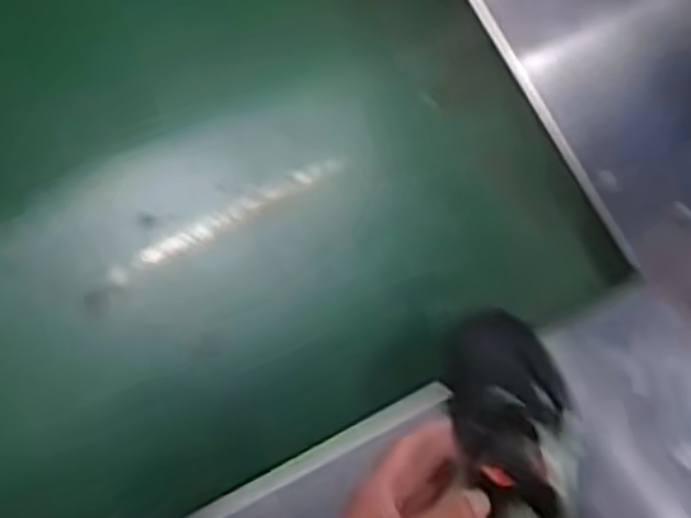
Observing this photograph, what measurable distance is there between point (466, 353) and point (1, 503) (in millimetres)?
373

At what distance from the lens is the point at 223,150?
0.84 metres

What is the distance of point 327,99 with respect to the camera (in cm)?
83.4

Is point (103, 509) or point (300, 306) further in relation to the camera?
point (300, 306)

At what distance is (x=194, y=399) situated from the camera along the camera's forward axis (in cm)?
78.7

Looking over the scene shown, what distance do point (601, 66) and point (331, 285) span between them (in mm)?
319

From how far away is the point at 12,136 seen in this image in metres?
0.85

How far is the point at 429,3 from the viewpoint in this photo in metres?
0.80

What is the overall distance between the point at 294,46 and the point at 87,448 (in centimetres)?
38.2

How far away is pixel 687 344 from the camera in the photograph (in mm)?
696

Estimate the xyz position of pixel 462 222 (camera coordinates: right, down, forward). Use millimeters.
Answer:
(105, -33, 787)

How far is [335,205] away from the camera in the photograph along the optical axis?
832 mm

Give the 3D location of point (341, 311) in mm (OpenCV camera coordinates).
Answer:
(-1, 44, 813)

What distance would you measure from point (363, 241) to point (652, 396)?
11.19 inches

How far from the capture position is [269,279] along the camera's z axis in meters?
0.82

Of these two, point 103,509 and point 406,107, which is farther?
point 406,107

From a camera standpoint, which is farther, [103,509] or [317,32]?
[317,32]

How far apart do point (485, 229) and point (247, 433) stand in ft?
0.86

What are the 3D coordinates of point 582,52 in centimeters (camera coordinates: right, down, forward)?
(22.0, -19.0, 79.5)

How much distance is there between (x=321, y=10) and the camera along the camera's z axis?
81.6 centimetres

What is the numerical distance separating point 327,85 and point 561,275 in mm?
282
